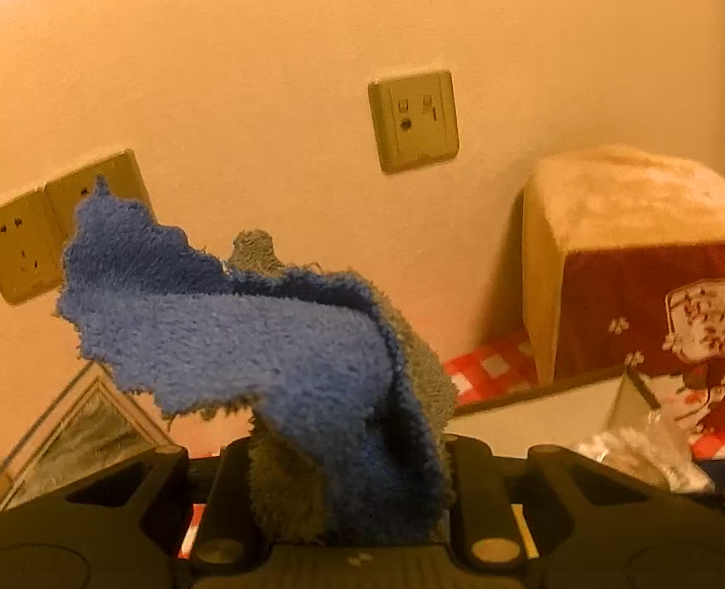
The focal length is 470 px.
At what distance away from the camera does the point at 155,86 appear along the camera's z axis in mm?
335

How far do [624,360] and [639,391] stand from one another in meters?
0.031

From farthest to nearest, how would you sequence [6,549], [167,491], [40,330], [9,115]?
[40,330] > [9,115] > [167,491] > [6,549]

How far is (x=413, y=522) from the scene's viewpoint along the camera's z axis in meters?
0.071

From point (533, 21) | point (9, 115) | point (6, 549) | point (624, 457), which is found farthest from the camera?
point (533, 21)

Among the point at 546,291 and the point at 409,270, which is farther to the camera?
the point at 409,270

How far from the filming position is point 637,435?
0.208m

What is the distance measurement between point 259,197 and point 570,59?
384 mm

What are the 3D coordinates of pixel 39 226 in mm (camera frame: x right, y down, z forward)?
(-283, -61, 339)

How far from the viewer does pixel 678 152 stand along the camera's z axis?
0.592 m

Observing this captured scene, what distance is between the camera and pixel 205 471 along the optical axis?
0.304ft

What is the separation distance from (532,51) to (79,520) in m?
0.534

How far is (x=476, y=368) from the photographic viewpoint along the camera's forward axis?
551 millimetres

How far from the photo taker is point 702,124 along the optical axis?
0.588 metres

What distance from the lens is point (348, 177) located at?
43.4cm

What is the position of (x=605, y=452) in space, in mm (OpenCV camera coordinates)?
(120, 78, 200)

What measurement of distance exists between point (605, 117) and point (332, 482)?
0.597 metres

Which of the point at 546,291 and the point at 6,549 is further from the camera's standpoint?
the point at 546,291

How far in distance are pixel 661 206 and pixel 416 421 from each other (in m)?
0.361

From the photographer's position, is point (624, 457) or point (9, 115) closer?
point (624, 457)

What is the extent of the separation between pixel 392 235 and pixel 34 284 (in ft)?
1.170

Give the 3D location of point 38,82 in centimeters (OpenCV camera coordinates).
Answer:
(-26.8, -17.7, 29.2)

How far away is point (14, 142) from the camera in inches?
11.94
